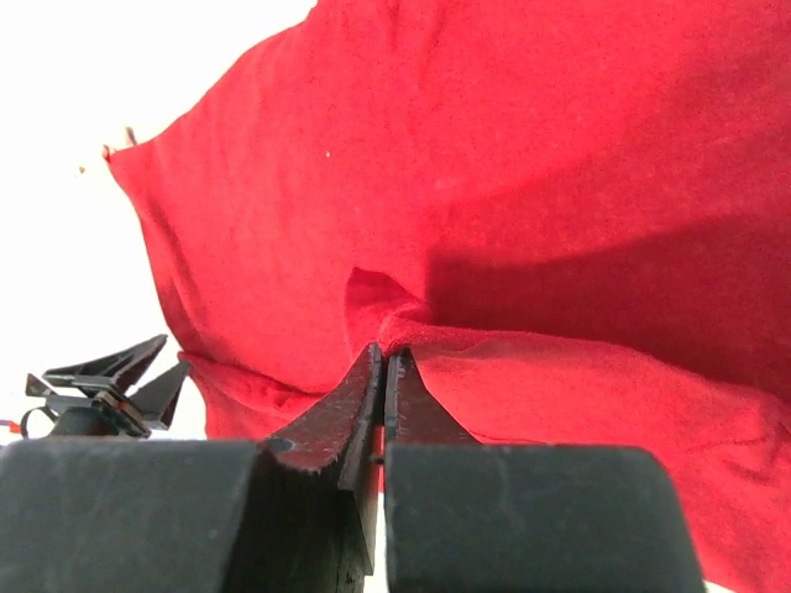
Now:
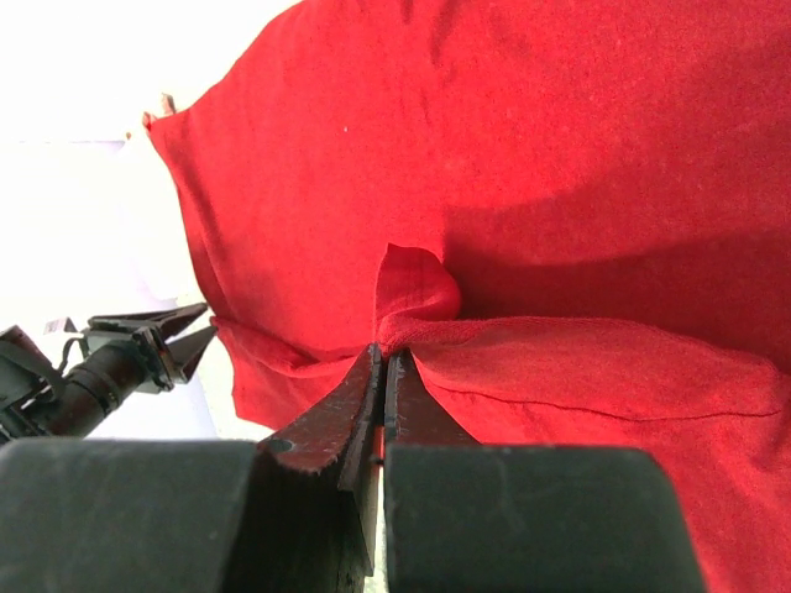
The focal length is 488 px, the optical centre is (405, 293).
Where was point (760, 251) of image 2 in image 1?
[746, 252]
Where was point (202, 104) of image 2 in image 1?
[168, 134]
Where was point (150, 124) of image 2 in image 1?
[109, 156]
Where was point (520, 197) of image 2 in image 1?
[513, 213]
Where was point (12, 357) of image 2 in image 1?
out of view
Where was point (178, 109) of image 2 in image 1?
[140, 141]
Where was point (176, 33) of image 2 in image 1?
[138, 64]
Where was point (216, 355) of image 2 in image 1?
[183, 392]
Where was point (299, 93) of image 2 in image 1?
[277, 120]
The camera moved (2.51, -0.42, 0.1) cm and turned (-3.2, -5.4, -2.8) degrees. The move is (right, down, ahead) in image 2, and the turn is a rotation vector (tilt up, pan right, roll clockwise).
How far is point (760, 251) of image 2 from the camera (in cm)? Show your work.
In image 1: (746, 252)
Lens distortion: small
Corrected for the turn = (746, 252) rotated by (3.2, 5.4, 2.8) degrees = (824, 240)
Shift in x = 824 - 760 = 64 px
Pixels from centre = 824 - 405 = 419 px
Depth = (focal length × move right - pixels from centre × move ahead) / shift = (488 × 2.51 - 419 × 0.1) / 64 = (1224.88 - 41.9) / 64 = 1182.98 / 64 = 18.5 cm
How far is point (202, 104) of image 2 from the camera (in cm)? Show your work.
In image 1: (168, 134)
Lens distortion: small
Corrected for the turn = (168, 134) rotated by (3.2, 5.4, 2.8) degrees = (227, 100)
Shift in x = 227 - 202 = 25 px
Pixels from centre = 227 - 405 = -178 px
Depth = (focal length × move right - pixels from centre × move ahead) / shift = (488 × 2.51 - (-178) × 0.1) / 25 = (1224.88 - (-17.8)) / 25 = 1242.68 / 25 = 49.7 cm
